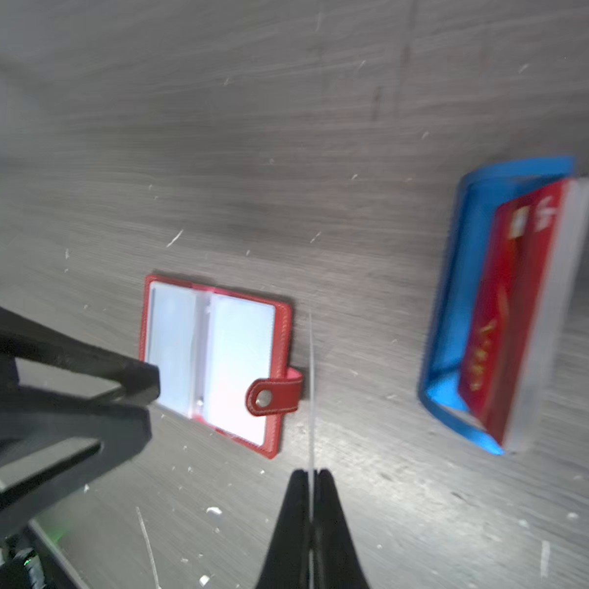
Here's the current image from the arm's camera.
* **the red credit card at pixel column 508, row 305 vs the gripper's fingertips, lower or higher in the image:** higher
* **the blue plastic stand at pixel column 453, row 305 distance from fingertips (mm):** 107
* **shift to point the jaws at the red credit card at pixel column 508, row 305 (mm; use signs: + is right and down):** 68, -31
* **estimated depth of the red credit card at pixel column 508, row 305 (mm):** 122
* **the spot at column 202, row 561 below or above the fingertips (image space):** below
